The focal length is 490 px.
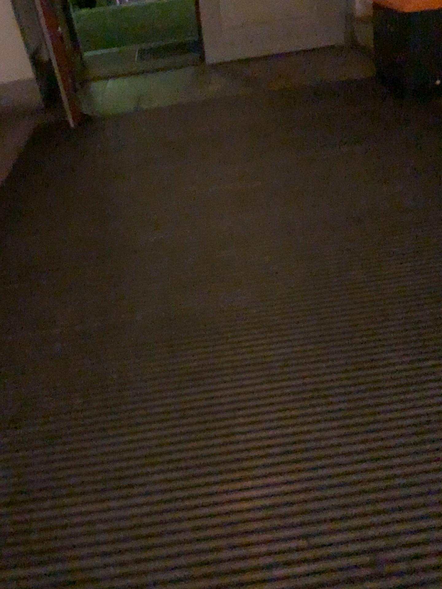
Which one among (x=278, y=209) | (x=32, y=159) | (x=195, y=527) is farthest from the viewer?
(x=32, y=159)

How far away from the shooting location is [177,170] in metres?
3.35

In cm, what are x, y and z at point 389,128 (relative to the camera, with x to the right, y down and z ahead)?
(119, -113, 349)

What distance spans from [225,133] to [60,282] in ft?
6.53

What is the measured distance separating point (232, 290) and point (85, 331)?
663mm

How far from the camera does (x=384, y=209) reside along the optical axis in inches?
103

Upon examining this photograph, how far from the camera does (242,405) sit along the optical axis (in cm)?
169

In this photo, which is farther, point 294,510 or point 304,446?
point 304,446

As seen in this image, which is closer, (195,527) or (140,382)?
(195,527)

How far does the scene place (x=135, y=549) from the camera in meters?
1.34

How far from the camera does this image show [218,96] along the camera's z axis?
4.56 metres

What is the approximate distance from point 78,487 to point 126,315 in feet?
2.65

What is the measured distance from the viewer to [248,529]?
4.43ft

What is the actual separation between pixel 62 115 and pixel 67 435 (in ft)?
12.6

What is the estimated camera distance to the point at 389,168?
9.82ft

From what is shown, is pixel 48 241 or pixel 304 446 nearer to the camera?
pixel 304 446

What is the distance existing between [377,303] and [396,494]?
2.73ft

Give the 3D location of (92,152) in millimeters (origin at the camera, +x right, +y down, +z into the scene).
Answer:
(-996, -1062, 3844)

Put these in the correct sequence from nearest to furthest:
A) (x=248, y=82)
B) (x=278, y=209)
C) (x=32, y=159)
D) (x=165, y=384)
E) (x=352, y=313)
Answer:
(x=165, y=384) < (x=352, y=313) < (x=278, y=209) < (x=32, y=159) < (x=248, y=82)

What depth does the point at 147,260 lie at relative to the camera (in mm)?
2482

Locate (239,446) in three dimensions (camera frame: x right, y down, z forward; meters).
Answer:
(0.06, 0.50, 1.56)

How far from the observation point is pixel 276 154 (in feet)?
11.0

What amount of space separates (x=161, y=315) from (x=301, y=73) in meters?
3.61
